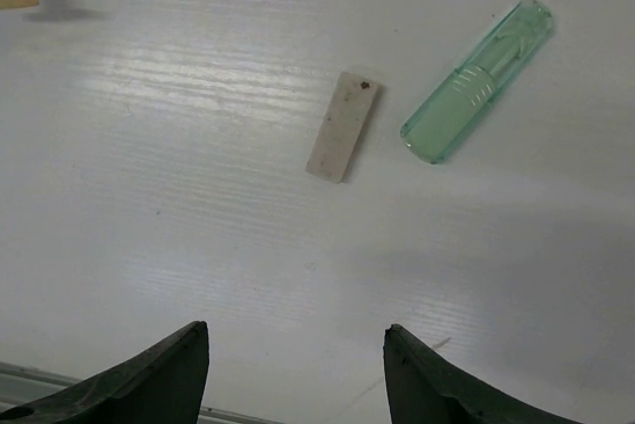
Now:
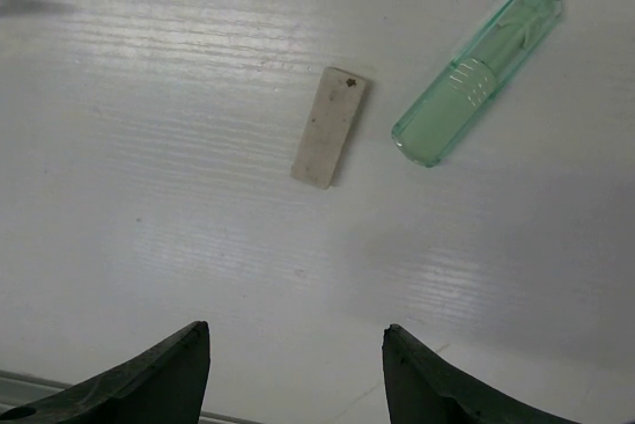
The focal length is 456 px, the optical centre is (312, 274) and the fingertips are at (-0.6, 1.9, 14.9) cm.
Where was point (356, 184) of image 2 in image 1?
[366, 183]
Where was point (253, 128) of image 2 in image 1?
[273, 126]
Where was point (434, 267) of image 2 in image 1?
[438, 272]
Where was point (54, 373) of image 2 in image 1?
[62, 370]
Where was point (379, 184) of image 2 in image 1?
[387, 182]
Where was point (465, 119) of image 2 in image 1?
[467, 120]
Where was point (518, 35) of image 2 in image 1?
[514, 46]
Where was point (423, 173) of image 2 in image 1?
[428, 170]
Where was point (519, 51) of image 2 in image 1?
[515, 61]
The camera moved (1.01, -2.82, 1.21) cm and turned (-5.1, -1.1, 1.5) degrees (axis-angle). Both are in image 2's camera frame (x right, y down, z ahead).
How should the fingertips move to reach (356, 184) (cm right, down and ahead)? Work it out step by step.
Same point in image 1: (366, 183)
Lens distortion: small
Without the rotation = (366, 183) rotated by (5.1, 1.1, -1.5) degrees = (373, 138)
Parallax in y = 138 - 184 = -46 px
Pixels from centre = 138 - 274 = -136 px
Depth = (focal length * move down - pixels from centre * move ahead) / parallax = (456 * (-2.82) - (-136) * 1.21) / (-46) = (-1285.92 - (-164.56)) / (-46) = -1121.36 / (-46) = 24.4 cm
Right of the camera = (x - centre x) * depth / focal length = (356 - 312) * 24.4 / 456 = 2.4 cm
Down from the camera = (y - centre y) * depth / focal length = (184 - 274) * 24.4 / 456 = -4.8 cm
Offset = (right, down, depth) - fingertips = (2.4, -4.8, 24.4) - (-0.6, 1.9, 14.9) = (3.0, -6.7, 9.5) cm
Between the fingers? no
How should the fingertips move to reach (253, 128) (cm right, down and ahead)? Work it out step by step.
Same point in image 1: (273, 126)
Lens distortion: small
Without the rotation = (273, 126) rotated by (5.1, 1.1, -1.5) degrees = (276, 81)
Parallax in y = 81 - 128 = -47 px
Pixels from centre = 81 - 274 = -193 px
Depth = (focal length * move down - pixels from centre * move ahead) / parallax = (456 * (-2.82) - (-193) * 1.21) / (-47) = (-1285.92 - (-233.53)) / (-47) = -1052.39 / (-47) = 22.4 cm
Right of the camera = (x - centre x) * depth / focal length = (253 - 312) * 22.4 / 456 = -2.9 cm
Down from the camera = (y - centre y) * depth / focal length = (128 - 274) * 22.4 / 456 = -7.2 cm
Offset = (right, down, depth) - fingertips = (-2.9, -7.2, 22.4) - (-0.6, 1.9, 14.9) = (-2.3, -9.1, 7.5) cm
Between the fingers? no
